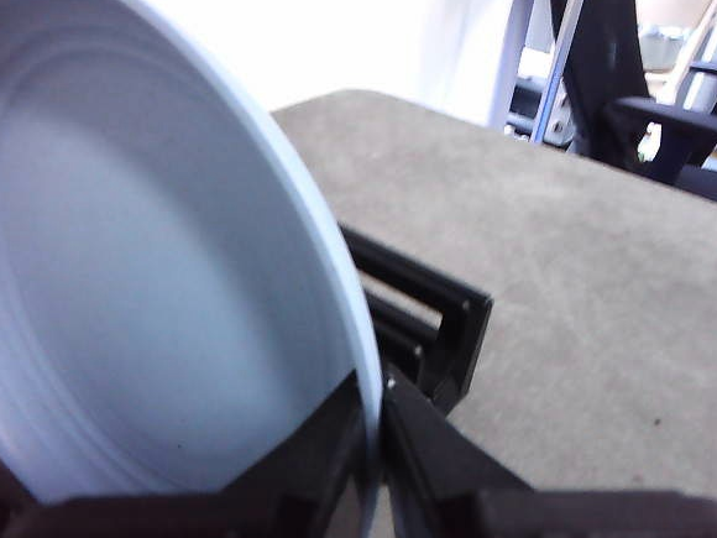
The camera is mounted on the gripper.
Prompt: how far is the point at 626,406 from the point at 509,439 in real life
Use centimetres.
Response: Around 8.9 cm, point to point.

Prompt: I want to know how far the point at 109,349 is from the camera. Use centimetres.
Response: About 17.7 cm from the camera.

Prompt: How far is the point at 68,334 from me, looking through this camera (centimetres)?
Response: I'd say 18.3 cm.

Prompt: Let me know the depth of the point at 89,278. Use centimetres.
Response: The camera is 17.0 cm from the point at 89,278.

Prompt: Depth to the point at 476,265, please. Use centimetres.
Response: About 48.4 cm from the camera.

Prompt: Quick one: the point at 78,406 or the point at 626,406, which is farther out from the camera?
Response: The point at 626,406 is further.

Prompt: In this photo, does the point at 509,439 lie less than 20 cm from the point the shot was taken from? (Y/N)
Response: N

